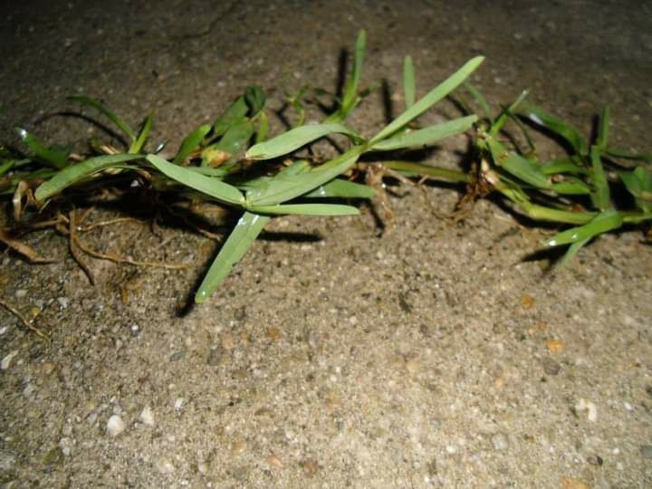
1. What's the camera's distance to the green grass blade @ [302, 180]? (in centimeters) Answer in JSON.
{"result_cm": 21.0}
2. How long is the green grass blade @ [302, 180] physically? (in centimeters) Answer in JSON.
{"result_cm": 3.8}
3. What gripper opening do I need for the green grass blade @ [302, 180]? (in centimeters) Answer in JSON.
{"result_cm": 0.6}
